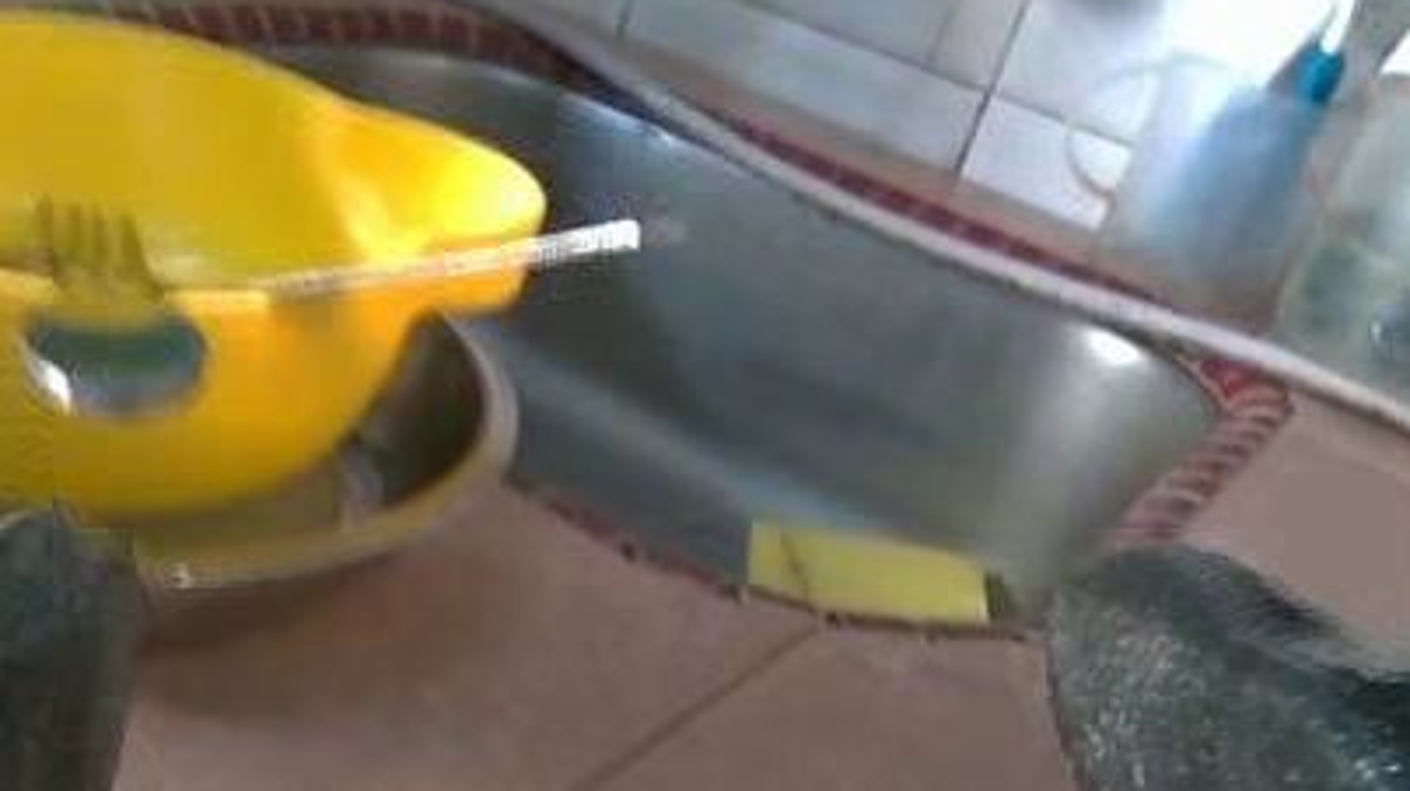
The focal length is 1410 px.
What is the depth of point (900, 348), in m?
0.571
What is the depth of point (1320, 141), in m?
0.486
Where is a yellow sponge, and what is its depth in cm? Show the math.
Pixel: (844, 572)
Edge pixels: (750, 553), (986, 600)
Apparent size = sqrt((986 - 750)^2 + (600 - 553)^2) = 241 px
True size ≈ 9.4 cm
Depth = focal length * true size / apparent size = 1410 * 9.4 / 241 = 55.0 cm
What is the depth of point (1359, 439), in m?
0.445
